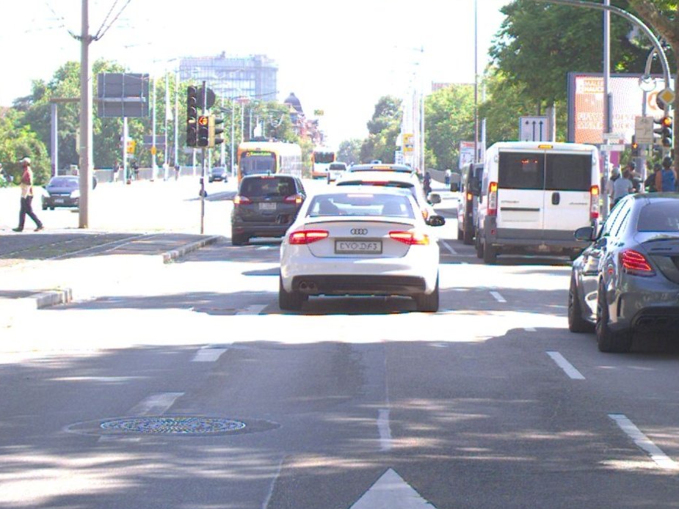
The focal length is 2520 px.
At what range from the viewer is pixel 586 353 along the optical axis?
70.5ft

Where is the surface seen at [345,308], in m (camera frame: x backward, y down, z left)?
(-27.55, 0.59, -0.06)

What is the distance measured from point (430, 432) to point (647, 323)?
7.27 meters

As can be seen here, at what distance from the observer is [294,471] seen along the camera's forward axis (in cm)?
1282

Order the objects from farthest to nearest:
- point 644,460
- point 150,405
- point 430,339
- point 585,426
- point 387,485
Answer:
point 430,339 > point 150,405 > point 585,426 > point 644,460 > point 387,485

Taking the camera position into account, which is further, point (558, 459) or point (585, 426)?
point (585, 426)

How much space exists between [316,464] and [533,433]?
2.12 metres

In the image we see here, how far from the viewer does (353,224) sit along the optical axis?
27.3 meters

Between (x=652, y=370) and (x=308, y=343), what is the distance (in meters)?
3.71

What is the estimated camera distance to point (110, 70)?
231 feet

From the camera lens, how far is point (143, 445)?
45.4 feet

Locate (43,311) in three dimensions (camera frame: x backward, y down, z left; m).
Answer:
(-28.19, 0.63, 3.30)

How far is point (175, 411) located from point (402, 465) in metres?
3.02

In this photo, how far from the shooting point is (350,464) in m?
12.9

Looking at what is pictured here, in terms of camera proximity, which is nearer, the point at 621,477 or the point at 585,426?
the point at 621,477

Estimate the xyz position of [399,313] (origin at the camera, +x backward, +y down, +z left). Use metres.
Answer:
(-27.01, 0.63, -0.65)

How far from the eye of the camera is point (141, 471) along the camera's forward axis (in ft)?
42.4

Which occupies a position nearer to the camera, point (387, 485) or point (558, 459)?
point (387, 485)

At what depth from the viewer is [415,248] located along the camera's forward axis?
27.3 metres

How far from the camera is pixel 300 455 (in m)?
13.3

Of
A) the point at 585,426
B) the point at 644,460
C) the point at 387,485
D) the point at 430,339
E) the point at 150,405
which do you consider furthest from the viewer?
the point at 430,339

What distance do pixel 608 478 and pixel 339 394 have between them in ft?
15.3

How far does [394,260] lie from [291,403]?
1075 centimetres
